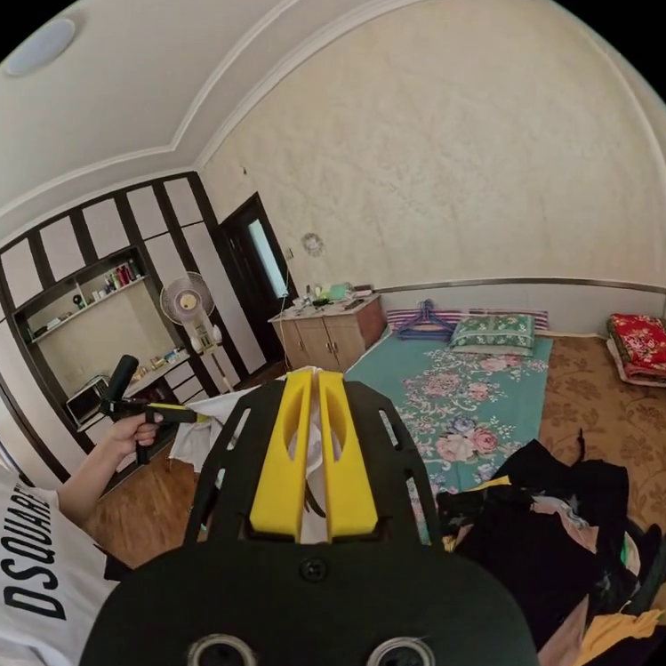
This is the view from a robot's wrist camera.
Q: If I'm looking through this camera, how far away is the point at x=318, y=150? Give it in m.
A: It's about 2.09 meters away.
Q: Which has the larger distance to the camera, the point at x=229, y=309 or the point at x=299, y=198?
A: The point at x=229, y=309 is more distant.
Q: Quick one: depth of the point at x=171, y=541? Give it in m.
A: 1.26 meters or so.
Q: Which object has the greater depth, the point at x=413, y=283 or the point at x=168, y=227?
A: The point at x=168, y=227 is farther.
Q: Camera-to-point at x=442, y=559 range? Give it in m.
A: Depth: 0.04 meters.
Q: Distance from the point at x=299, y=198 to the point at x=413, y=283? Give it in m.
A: roughly 1.47 meters
